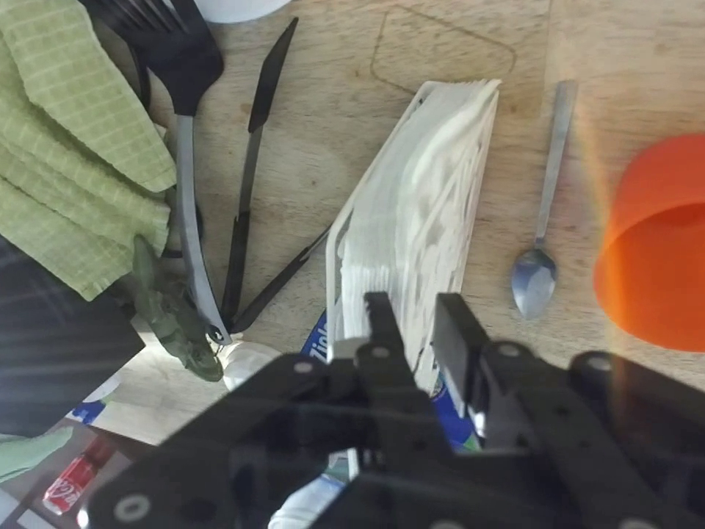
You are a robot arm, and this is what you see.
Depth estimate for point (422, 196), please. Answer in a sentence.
Point (422, 196) is at a depth of 20.9 centimeters.
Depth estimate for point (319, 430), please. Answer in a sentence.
Point (319, 430) is at a depth of 12.0 centimeters.
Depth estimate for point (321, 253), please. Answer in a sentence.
Point (321, 253) is at a depth of 41.1 centimeters.
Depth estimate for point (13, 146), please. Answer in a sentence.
Point (13, 146) is at a depth of 36.6 centimeters.
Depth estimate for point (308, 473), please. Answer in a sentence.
Point (308, 473) is at a depth of 12.0 centimeters.
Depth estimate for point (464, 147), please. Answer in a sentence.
Point (464, 147) is at a depth of 24.7 centimeters.
